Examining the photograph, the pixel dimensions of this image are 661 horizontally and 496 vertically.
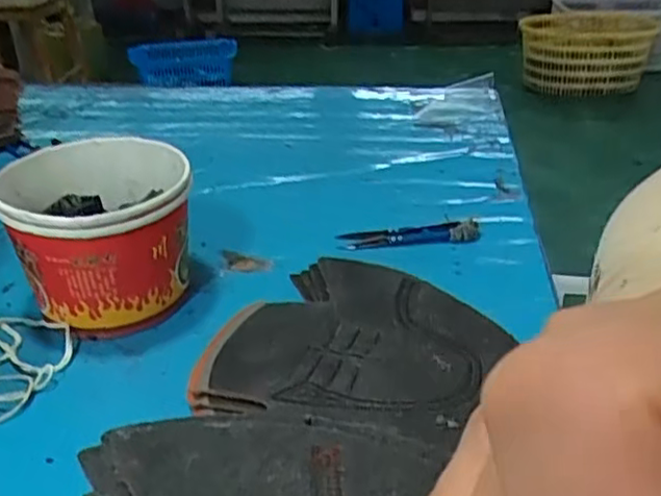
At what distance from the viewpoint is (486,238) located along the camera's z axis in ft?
1.713

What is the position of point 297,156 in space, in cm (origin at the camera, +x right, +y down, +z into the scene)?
(-3.4, -9.3, 70.1)

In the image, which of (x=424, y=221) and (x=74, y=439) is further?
(x=424, y=221)

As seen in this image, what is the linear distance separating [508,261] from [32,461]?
331mm

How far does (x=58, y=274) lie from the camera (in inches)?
15.53

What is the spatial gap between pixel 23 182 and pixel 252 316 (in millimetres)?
170

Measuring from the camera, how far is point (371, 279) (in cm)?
43.8

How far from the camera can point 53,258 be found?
38.8 centimetres

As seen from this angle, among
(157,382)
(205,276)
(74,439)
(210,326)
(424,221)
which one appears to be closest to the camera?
(74,439)

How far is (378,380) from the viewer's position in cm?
36.2

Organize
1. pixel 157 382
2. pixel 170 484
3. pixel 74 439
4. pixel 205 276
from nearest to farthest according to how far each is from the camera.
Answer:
pixel 170 484 → pixel 74 439 → pixel 157 382 → pixel 205 276

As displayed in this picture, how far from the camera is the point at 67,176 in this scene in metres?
0.452

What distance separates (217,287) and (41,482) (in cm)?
17.9

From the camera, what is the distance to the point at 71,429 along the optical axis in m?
0.359

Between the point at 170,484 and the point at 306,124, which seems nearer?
the point at 170,484

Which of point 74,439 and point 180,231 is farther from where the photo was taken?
point 180,231

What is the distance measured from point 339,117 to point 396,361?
443mm

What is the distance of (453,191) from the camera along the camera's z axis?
23.25 inches

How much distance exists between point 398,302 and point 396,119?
0.373m

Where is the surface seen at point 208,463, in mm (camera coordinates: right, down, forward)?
(-35, 62, 198)

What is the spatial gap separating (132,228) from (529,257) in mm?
277

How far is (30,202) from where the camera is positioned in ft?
1.458

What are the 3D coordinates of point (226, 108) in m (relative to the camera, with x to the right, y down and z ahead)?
(-0.122, -0.163, 0.803)
